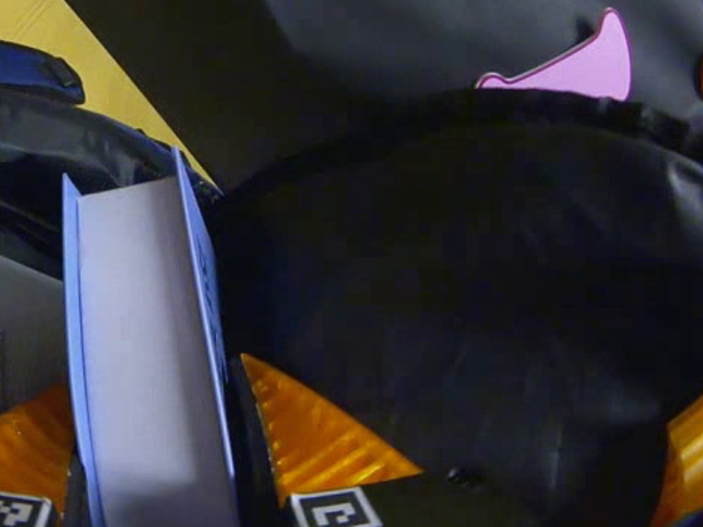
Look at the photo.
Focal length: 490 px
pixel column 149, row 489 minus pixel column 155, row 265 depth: -1.0 inches
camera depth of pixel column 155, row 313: 4.8 inches
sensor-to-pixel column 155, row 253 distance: 5.1 inches
